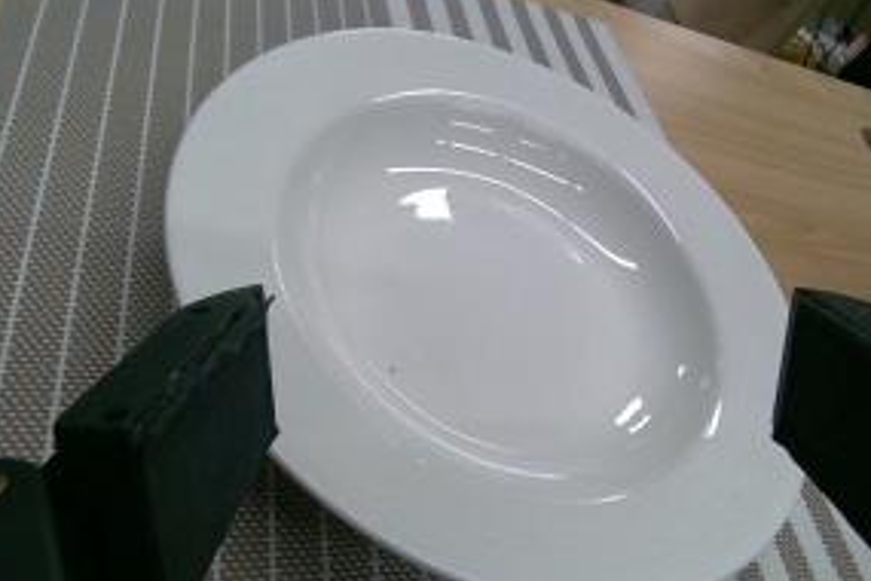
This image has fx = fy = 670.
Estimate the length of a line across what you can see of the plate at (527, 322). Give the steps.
True span: about 19.5 cm
Edge pixels: (194, 122), (784, 516)
Span in the image = sqrt((784 - 194)^2 + (516 - 122)^2) = 709 px
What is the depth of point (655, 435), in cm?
20.7
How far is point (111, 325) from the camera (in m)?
0.178
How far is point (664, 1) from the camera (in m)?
2.398
